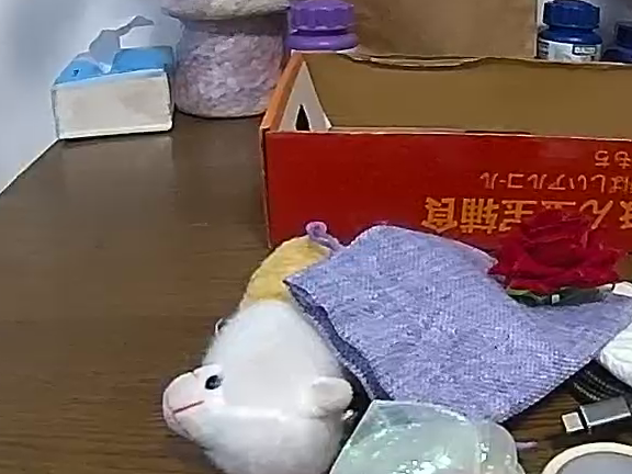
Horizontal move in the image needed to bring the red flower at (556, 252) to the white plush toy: left.
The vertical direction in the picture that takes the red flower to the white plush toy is down.
